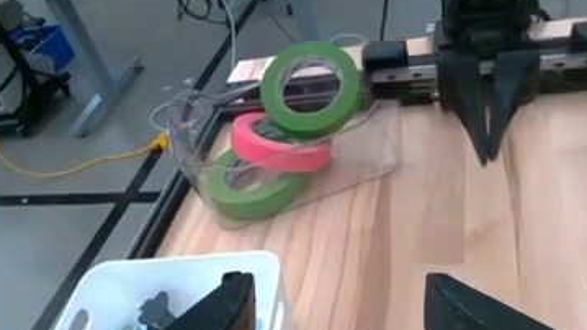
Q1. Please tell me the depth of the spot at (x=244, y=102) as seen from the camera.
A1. The spot at (x=244, y=102) sits about 0.796 m away.

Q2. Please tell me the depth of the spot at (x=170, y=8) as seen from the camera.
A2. The spot at (x=170, y=8) sits about 3.879 m away.

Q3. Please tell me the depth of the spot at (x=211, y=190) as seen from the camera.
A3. The spot at (x=211, y=190) sits about 0.617 m away.

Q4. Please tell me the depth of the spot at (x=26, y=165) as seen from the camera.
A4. The spot at (x=26, y=165) sits about 2.653 m away.

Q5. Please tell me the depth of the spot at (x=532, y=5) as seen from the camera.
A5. The spot at (x=532, y=5) sits about 0.395 m away.

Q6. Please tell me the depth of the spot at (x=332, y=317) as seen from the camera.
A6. The spot at (x=332, y=317) sits about 0.478 m away.

